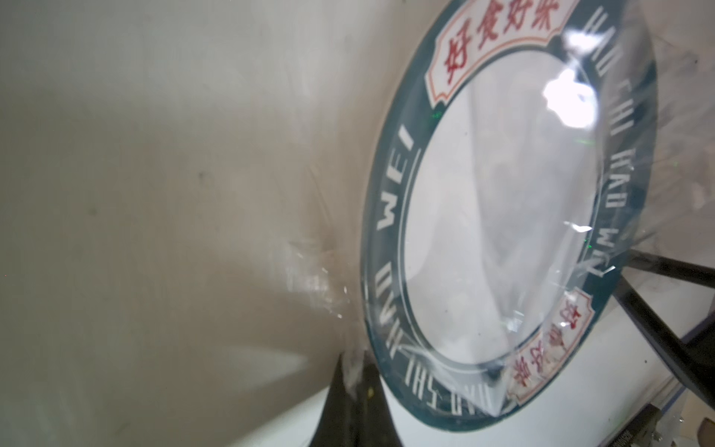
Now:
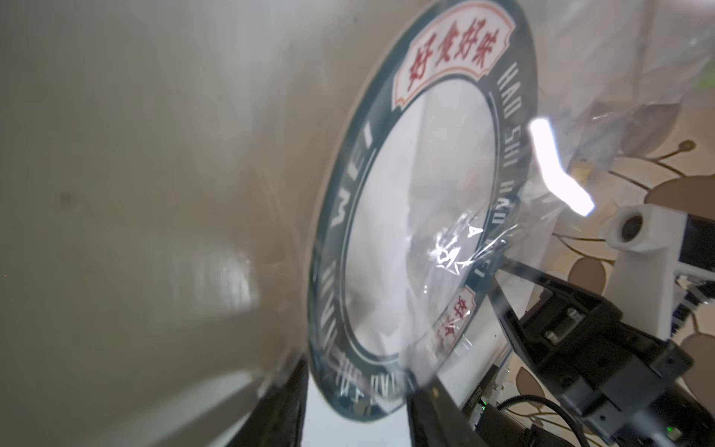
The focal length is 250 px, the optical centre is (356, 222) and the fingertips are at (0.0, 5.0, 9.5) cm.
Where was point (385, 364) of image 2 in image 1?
[470, 373]
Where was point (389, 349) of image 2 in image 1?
[473, 358]
